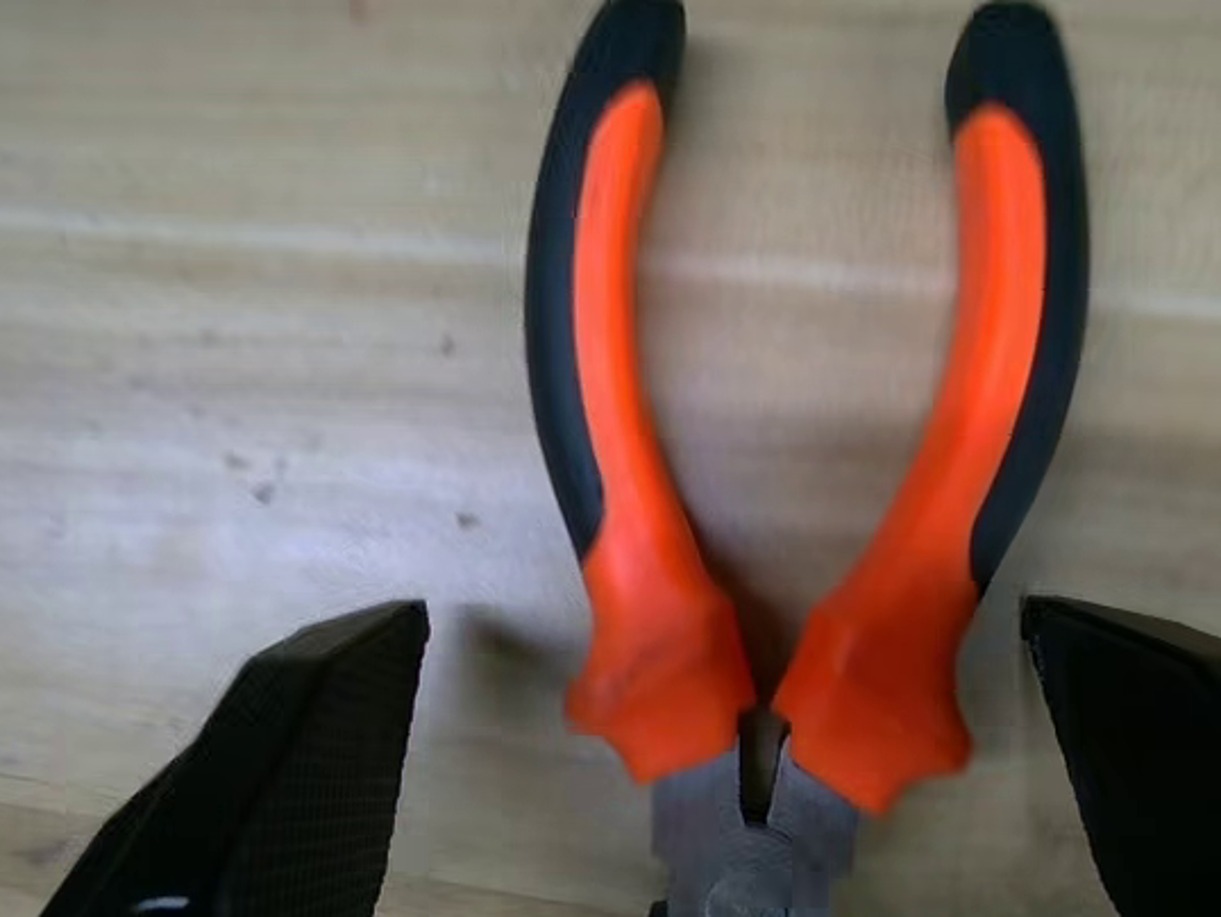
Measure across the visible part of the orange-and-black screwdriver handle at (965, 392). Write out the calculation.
Real size ~ 8.8 cm
Opposite edges: (853, 801), (1061, 46)
Apparent size = sqrt((1061 - 853)**2 + (801 - 46)**2) = 783 px
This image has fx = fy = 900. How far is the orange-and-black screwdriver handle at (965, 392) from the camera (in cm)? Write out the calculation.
Distance = focal length * real size / apparent size = 900 * 8.8 / 783 = 10.1 cm
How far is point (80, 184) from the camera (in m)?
0.13
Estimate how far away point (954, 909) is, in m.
0.11
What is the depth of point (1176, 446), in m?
0.11
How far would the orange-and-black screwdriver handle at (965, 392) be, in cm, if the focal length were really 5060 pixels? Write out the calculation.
Distance = focal length * real size / apparent size = 5060 * 8.8 / 783 = 56.9 cm
